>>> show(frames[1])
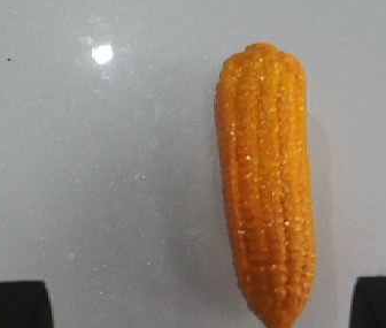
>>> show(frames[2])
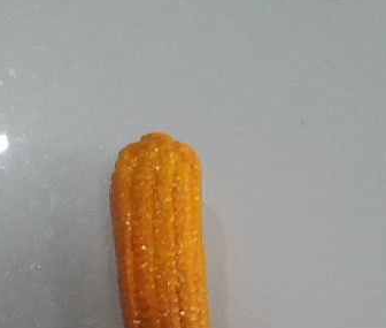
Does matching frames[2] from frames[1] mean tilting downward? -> no
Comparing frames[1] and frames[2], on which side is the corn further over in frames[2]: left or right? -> left
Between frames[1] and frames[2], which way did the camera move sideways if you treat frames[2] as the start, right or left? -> left
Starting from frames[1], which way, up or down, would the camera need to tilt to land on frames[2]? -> up
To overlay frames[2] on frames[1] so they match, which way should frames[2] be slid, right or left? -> right
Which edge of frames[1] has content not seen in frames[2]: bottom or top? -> bottom
